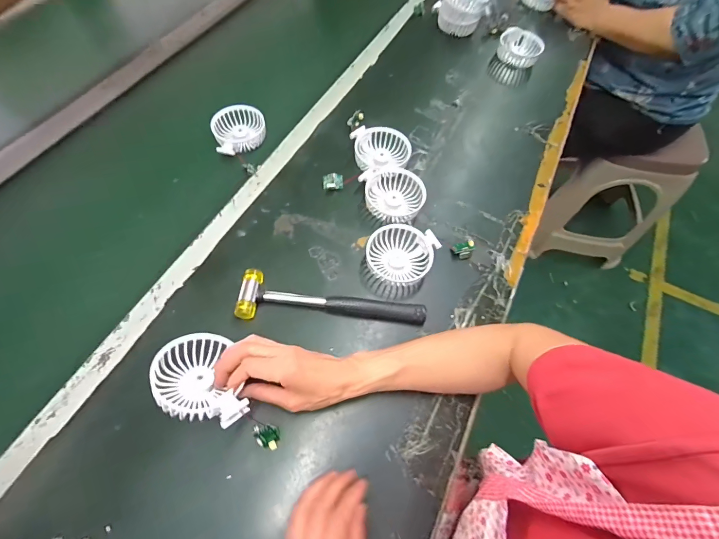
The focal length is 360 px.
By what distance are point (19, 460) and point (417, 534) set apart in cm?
42.0

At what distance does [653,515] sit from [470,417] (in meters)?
0.240

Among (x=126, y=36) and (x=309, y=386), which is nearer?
(x=309, y=386)

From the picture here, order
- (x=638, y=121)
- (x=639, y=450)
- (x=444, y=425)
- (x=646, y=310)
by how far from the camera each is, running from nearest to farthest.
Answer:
1. (x=639, y=450)
2. (x=444, y=425)
3. (x=638, y=121)
4. (x=646, y=310)

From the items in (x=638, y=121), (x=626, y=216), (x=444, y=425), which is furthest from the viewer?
(x=626, y=216)

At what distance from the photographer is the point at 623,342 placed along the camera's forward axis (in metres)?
1.197

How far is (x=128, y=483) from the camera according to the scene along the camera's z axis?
36.2 cm

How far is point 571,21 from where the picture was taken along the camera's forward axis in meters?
0.823

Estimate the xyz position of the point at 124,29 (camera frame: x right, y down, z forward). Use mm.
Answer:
(-683, -696, 1033)

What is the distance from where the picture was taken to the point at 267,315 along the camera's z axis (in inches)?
17.99

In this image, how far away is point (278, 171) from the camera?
57.5 cm

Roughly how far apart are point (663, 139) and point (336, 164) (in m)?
0.914

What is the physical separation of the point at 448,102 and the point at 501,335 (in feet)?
1.574

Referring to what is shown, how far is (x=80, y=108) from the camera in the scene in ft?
2.108

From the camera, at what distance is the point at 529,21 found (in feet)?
2.843

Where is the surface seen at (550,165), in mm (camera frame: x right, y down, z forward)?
(332, -181, 619)

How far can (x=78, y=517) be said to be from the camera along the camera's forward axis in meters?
0.345

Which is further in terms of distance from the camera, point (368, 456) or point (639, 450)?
point (368, 456)

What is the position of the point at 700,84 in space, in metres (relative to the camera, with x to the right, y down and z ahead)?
(0.739, -0.400, 0.771)

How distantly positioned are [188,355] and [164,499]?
0.142 meters

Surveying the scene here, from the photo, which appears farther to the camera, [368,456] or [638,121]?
[638,121]

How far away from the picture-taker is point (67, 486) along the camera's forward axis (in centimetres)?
35.6

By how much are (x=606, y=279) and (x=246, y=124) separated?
128.5cm
